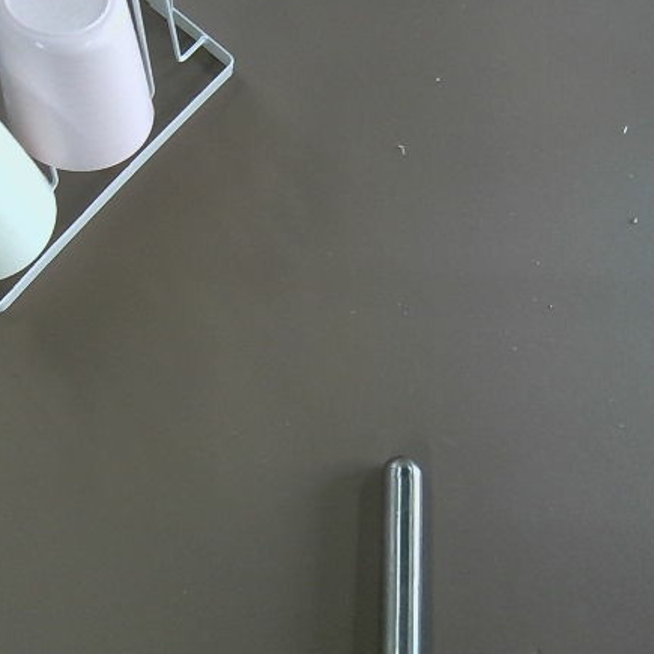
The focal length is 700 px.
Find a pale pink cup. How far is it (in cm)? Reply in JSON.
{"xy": [69, 56], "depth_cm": 30.2}
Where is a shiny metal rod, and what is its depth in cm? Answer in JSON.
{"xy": [403, 477], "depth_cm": 42.9}
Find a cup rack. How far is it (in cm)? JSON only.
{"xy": [212, 63], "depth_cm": 48.3}
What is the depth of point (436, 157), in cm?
49.4
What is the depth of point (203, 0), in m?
0.494
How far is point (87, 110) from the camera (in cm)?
32.9
